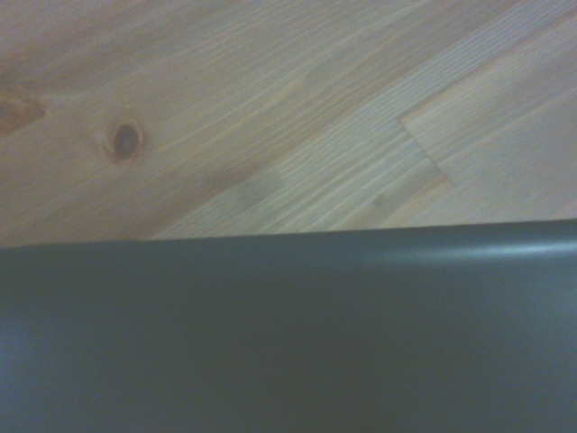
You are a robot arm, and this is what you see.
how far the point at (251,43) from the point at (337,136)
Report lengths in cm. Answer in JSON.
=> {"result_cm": 7.1}
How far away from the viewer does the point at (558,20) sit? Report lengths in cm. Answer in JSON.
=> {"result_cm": 32.1}
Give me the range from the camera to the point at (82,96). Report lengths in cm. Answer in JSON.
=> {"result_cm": 28.1}
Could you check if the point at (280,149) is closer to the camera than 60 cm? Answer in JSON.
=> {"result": true}
